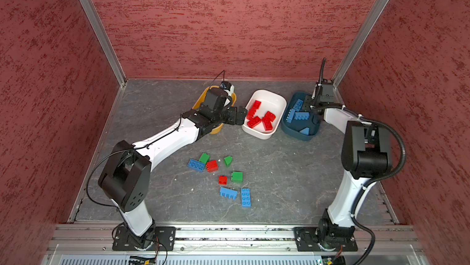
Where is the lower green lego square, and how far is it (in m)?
(236, 177), 0.877 m
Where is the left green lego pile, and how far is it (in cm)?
(204, 157), 92.2 cm
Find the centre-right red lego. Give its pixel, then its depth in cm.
(253, 122), 104.4 cm
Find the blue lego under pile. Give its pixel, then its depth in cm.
(198, 166), 91.0 cm
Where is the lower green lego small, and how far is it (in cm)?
(228, 160), 91.6 cm
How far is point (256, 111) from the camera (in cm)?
109.5
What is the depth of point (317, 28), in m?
1.018
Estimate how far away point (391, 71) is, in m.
0.871
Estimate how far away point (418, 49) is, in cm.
75.7
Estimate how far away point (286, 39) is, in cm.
106.2
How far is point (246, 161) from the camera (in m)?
0.943
